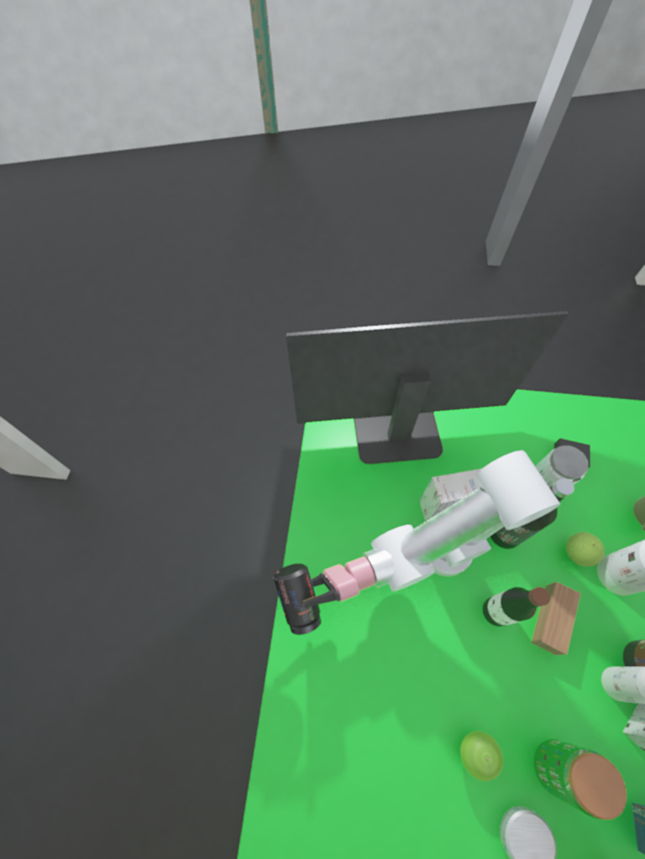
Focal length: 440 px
Of the monitor located at [405, 374] and the jar located at [293, 597], the more remote from the camera is the monitor.
Straight-line distance, the monitor located at [405, 374] to the jar located at [293, 597]: 19 in.
The distance of the point at [515, 13] from the point at [339, 521] is about 133 in.
In camera coordinates, the can located at [527, 835] has a depth of 30 in.
Measured from the camera, the farther of the point at [81, 827] and the point at [264, 815] is the point at [81, 827].
From where the picture was taken, the bottle located at [514, 605] is about 32 in away.
Behind the point at [610, 810], at a greater camera distance, sits the point at [339, 521], by 15 in.
The bottle located at [514, 605] and the can located at [527, 835] sit about 15 in from each other.
